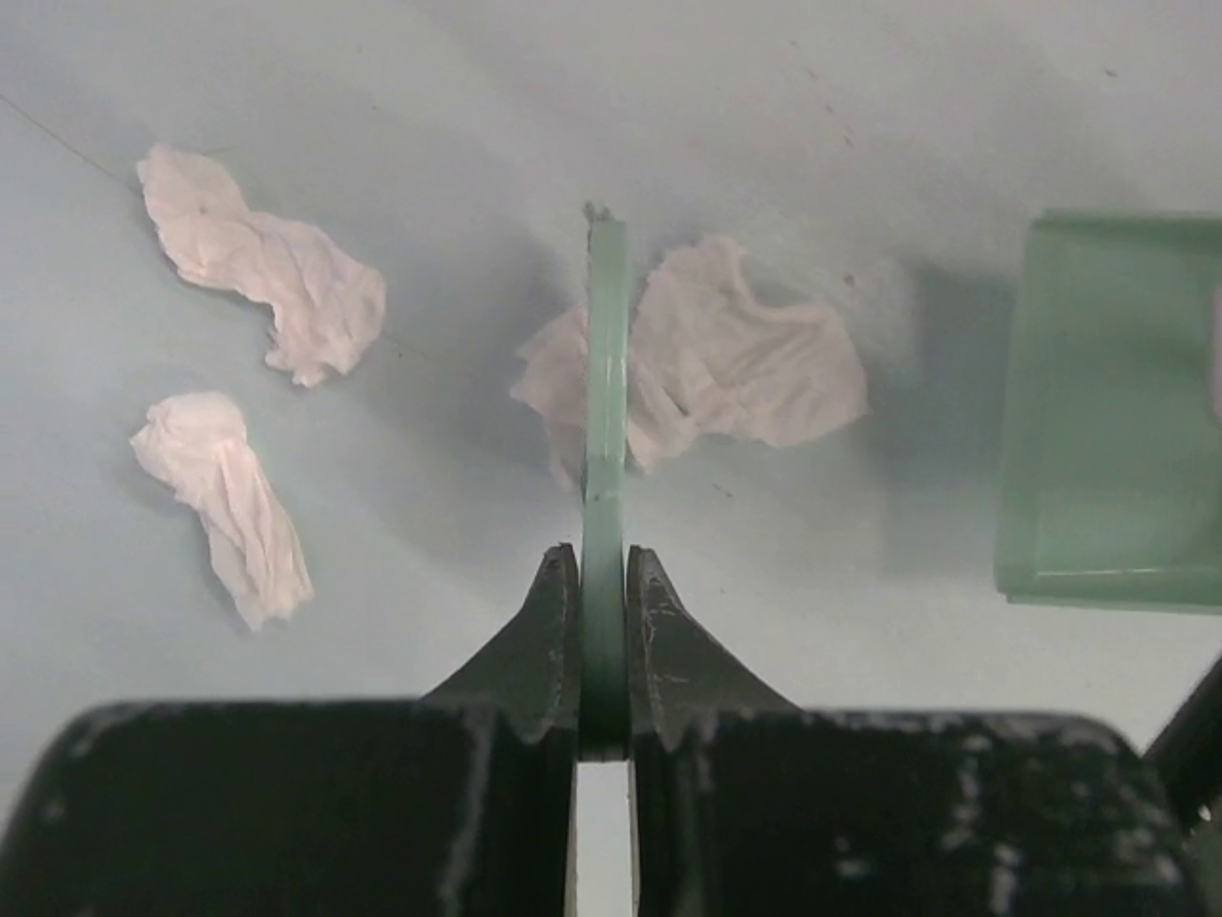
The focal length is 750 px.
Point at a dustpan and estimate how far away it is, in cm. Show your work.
Location: (1114, 430)
Edge pixels: (1108, 603), (1115, 215)
Apparent size = sqrt((1115 - 1108)**2 + (603 - 215)**2) = 388 px
Physical size ~ 14.1 cm
Distance from the camera = focal length * physical size / apparent size = 750 * 14.1 / 388 = 27.3 cm
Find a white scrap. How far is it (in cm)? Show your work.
Location: (325, 297)
Edge pixels: (144, 187), (364, 348)
Apparent size = sqrt((364 - 144)**2 + (348 - 187)**2) = 273 px
Physical size ~ 10.5 cm
Distance from the camera = focal length * physical size / apparent size = 750 * 10.5 / 273 = 28.8 cm
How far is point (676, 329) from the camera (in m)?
0.313
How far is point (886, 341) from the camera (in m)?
0.321
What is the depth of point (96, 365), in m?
0.297
